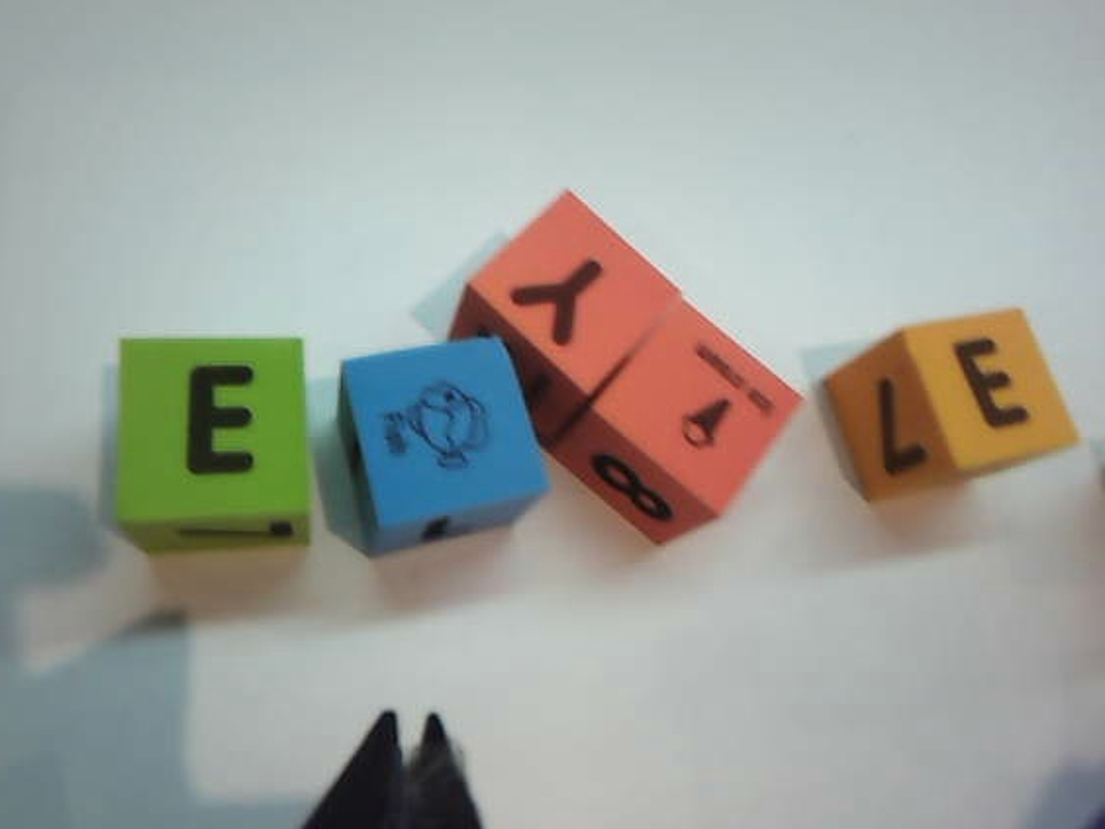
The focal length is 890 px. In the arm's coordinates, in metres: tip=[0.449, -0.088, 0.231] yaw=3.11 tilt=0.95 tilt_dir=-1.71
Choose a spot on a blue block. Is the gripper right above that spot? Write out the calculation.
Blue block: pixel (445, 459)
Going straight down, the gripper lands at: (360, 787)
Error right in the picture ≈ 0.015 m
Error up in the picture ≈ 0.084 m
Picture right, in the arm's axes = (cos(yaw), sin(yaw)) = (cos(3.11), sin(3.11)) = (-1.000, 0.032)
Picture up, in the arm's axes = (-sin(yaw), cos(yaw)) = (-0.032, -1.000)
Move = error right × picture right + error up × picture up = 0.015 × (-1.000, 0.032) + 0.084 × (-0.032, -1.000) = (-0.018, -0.084) m
New position = tip + move = (0.449, -0.088) + (-0.018, -0.084) = (0.431, -0.172) m
Length of the move = √((-0.018)² + (-0.084)²) = 0.086 m
Lined up (within 0.02 m)? 0.086 ≥ 0.02, so no
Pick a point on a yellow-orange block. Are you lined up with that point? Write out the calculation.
Yellow-orange block: pixel (955, 398)
Going straight down, the gripper lands at: (360, 787)
Error right in the picture ≈ 0.182 m
Error up in the picture ≈ 0.121 m
Picture right, in the arm's axes = (cos(yaw), sin(yaw)) = (cos(3.11), sin(3.11)) = (-1.000, 0.032)
Picture up, in the arm's axes = (-sin(yaw), cos(yaw)) = (-0.032, -1.000)
Move = error right × picture right + error up × picture up = 0.182 × (-1.000, 0.032) + 0.121 × (-0.032, -1.000) = (-0.186, -0.115) m
New position = tip + move = (0.449, -0.088) + (-0.186, -0.115) = (0.263, -0.203) m
Length of the move = √((-0.186)² + (-0.115)²) = 0.219 m
Lined up (within 0.02 m)? 0.219 ≥ 0.02, so no
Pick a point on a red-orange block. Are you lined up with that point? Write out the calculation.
Red-orange block: pixel (676, 434)
Going straight down, the gripper lands at: (360, 787)
Error right in the picture ≈ 0.085 m
Error up in the picture ≈ 0.099 m
Picture right, in the arm's axes = (cos(yaw), sin(yaw)) = (cos(3.11), sin(3.11)) = (-1.000, 0.032)
Picture up, in the arm's axes = (-sin(yaw), cos(yaw)) = (-0.032, -1.000)
Move = error right × picture right + error up × picture up = 0.085 × (-1.000, 0.032) + 0.099 × (-0.032, -1.000) = (-0.088, -0.096) m
New position = tip + move = (0.449, -0.088) + (-0.088, -0.096) = (0.361, -0.184) m
Length of the move = √((-0.088)² + (-0.096)²) = 0.130 m
Lined up (within 0.02 m)? 0.130 ≥ 0.02, so no
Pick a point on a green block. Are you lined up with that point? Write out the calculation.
Green block: pixel (214, 430)
Going straight down, the gripper lands at: (360, 787)
Error right in the picture ≈ -0.048 m
Error up in the picture ≈ 0.087 m
Picture right, in the arm's axes = (cos(yaw), sin(yaw)) = (cos(3.11), sin(3.11)) = (-1.000, 0.032)
Picture up, in the arm's axes = (-sin(yaw), cos(yaw)) = (-0.032, -1.000)
Move = error right × picture right + error up × picture up = -0.048 × (-1.000, 0.032) + 0.087 × (-0.032, -1.000) = (0.045, -0.089) m
New position = tip + move = (0.449, -0.088) + (0.045, -0.089) = (0.494, -0.177) m
Length of the move = √(0.045² + (-0.089)²) = 0.100 m
Lined up (within 0.02 m)? 0.100 ≥ 0.02, so no
